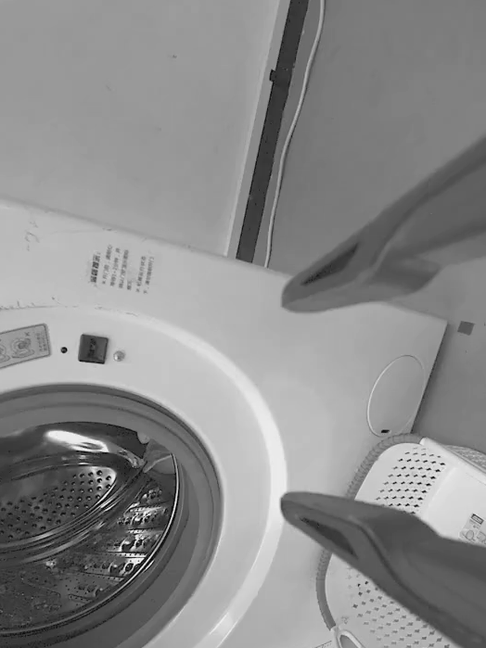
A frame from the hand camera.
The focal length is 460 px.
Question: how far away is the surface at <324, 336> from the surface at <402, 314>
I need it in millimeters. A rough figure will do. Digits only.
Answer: 124

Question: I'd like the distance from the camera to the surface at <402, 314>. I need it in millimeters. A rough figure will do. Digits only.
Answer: 552

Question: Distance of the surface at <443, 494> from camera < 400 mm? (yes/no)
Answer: No

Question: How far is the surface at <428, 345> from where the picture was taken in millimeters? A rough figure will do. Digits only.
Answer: 599

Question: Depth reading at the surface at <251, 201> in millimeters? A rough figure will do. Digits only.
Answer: 1031

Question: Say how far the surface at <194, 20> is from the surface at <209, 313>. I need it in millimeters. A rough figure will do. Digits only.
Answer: 730

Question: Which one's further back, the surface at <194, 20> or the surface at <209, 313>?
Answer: surface at <194, 20>

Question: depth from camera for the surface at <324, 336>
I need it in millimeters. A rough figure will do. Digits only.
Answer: 492

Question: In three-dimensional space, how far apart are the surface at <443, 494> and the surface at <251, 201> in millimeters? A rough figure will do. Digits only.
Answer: 709

